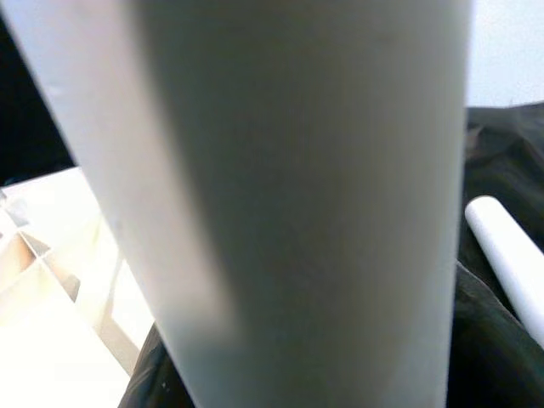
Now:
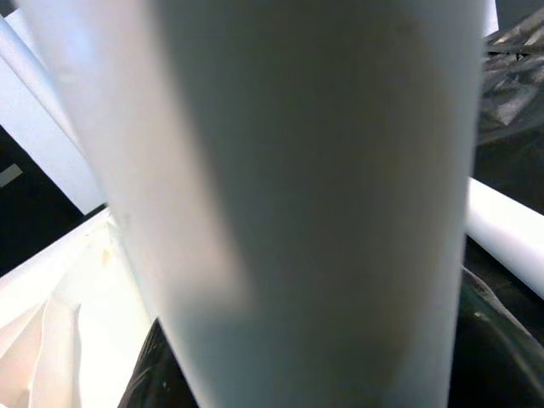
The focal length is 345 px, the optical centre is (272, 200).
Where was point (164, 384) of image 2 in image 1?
on the gripper
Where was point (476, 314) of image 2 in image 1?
on the gripper
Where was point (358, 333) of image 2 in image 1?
out of view
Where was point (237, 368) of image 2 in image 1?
out of view
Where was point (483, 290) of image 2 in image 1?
on the gripper
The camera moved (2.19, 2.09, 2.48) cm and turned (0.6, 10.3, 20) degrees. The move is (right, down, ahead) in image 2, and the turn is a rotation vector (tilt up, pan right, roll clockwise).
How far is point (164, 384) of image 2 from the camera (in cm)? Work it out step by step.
Same point in image 1: it moves with the camera, so can't triangulate
Depth ≈ 6.0 cm
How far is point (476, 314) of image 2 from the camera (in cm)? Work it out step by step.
Same point in image 1: it moves with the camera, so can't triangulate
Depth ≈ 6.5 cm
